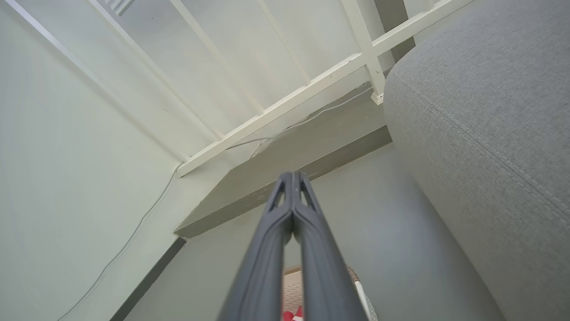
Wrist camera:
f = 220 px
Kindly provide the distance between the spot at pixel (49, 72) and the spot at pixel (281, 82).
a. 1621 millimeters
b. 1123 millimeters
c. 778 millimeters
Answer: c. 778 millimeters
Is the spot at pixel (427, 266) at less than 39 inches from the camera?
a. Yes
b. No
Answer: a. Yes
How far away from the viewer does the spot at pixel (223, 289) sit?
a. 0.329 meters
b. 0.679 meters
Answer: b. 0.679 meters
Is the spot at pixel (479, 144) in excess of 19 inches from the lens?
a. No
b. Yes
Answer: a. No
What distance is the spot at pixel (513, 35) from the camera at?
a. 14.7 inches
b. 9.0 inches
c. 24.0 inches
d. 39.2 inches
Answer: b. 9.0 inches
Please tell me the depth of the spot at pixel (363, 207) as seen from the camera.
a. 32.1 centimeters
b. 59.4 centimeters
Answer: b. 59.4 centimeters
